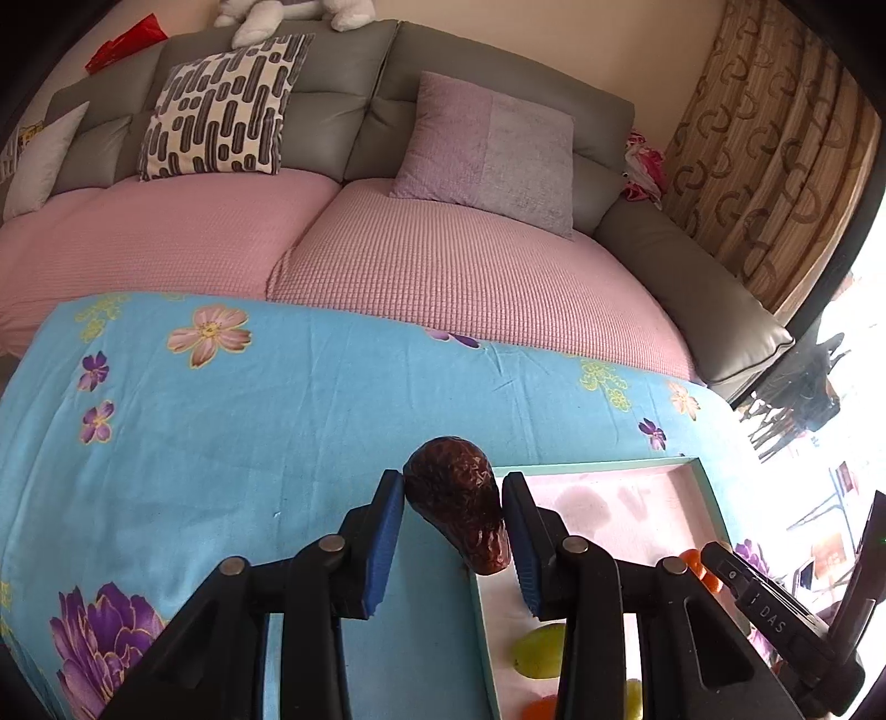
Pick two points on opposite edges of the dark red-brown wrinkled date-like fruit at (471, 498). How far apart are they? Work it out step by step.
Physical size ~ 2.8 cm
Opposite edges: (438, 530), (494, 477)
Apparent size = sqrt((494 - 438)**2 + (530 - 477)**2) = 77 px
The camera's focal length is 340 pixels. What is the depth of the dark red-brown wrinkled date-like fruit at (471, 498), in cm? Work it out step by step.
Depth = focal length * physical size / apparent size = 340 * 2.8 / 77 = 12.4 cm
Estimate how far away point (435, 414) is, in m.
0.283
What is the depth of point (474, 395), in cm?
30.9
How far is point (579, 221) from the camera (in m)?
0.807
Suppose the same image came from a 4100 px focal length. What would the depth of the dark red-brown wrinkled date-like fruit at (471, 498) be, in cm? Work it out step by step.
Depth = focal length * physical size / apparent size = 4100 * 2.8 / 77 = 149.1 cm
